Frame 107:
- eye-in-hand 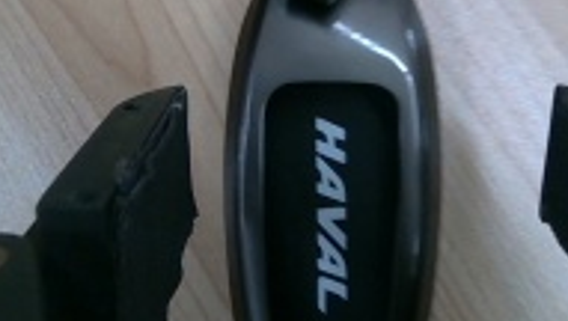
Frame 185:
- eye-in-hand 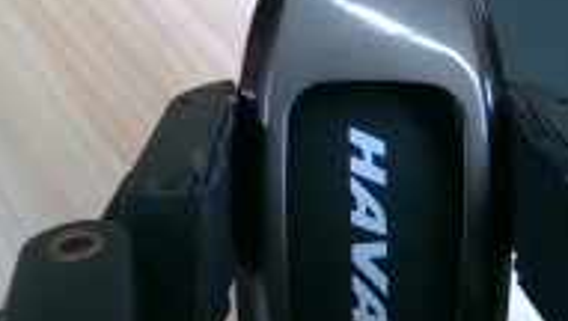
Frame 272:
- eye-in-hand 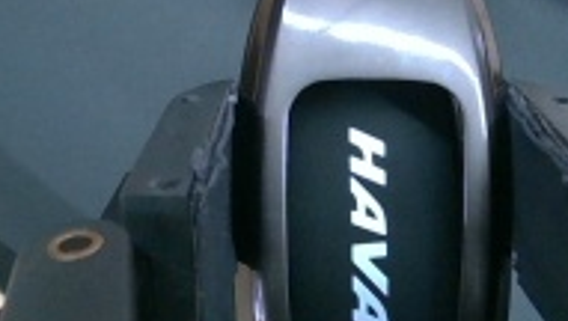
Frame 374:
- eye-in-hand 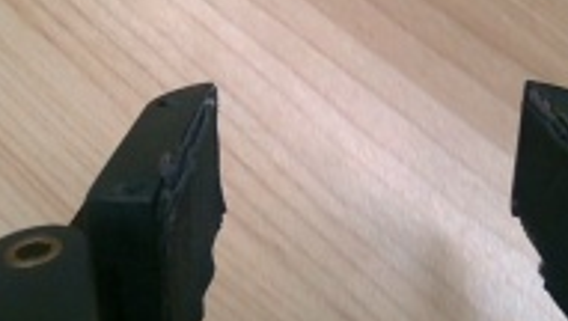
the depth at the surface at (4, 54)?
17.6 centimeters.
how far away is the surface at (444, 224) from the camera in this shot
15.0 centimeters.
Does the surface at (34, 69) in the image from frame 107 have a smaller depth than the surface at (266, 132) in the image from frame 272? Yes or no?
No.
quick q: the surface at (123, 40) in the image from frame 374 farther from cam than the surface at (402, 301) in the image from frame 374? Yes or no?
Yes.
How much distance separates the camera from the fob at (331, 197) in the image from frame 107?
12.1 centimeters.
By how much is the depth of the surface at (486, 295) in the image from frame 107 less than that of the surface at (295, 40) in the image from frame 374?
3.3 centimeters.
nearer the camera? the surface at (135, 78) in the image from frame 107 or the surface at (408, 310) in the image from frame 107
The surface at (408, 310) in the image from frame 107.
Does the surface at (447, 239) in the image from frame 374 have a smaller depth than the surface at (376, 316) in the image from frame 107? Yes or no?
No.
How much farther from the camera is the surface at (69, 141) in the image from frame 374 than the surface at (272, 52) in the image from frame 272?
8.1 centimeters.
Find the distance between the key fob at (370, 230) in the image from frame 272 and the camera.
8.5 centimeters.
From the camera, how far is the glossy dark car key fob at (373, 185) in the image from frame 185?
8.6 centimeters.
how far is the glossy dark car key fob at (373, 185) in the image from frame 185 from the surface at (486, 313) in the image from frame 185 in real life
2.3 centimeters.
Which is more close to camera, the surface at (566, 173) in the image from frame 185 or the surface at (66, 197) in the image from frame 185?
The surface at (566, 173) in the image from frame 185.
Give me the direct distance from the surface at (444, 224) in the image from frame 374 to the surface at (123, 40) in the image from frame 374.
9.6 centimeters.
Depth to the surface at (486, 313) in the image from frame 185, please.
8.7 centimeters.
